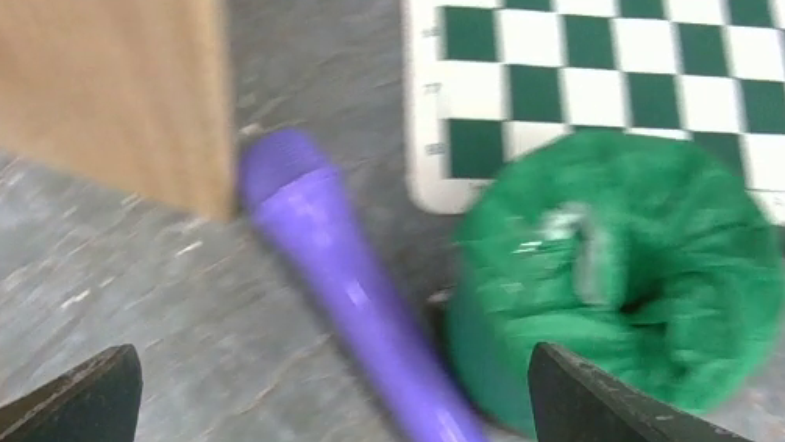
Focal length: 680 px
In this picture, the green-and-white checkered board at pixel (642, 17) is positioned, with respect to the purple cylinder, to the right.
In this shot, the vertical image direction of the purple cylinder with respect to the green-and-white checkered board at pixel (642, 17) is down.
